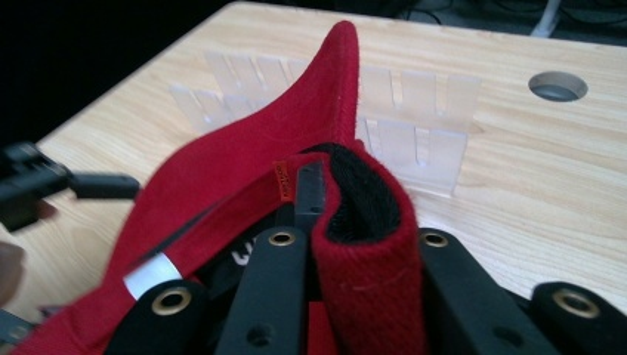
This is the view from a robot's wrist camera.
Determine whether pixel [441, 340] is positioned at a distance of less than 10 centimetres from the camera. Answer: Yes.
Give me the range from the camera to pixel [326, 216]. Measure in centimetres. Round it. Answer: Approximately 8 centimetres.
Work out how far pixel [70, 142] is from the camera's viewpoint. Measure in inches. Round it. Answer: It's 16 inches away.
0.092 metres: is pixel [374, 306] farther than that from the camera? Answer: No.
